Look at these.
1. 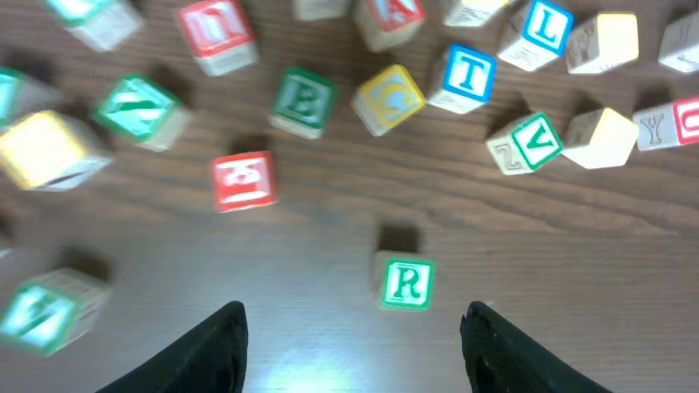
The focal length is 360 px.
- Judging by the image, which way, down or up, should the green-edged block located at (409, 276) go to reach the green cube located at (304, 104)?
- Up.
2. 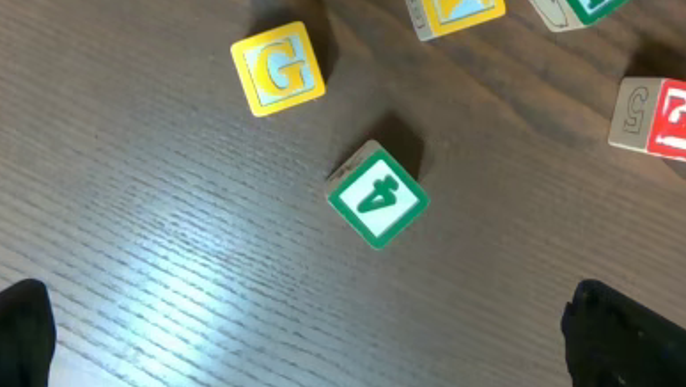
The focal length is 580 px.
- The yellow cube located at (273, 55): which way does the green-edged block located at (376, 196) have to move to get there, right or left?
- Left.
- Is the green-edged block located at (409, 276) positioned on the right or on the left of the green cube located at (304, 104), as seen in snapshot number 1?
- Right.
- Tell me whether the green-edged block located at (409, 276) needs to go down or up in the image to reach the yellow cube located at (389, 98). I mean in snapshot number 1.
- Up.
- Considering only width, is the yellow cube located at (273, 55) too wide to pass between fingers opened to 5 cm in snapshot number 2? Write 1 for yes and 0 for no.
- 0
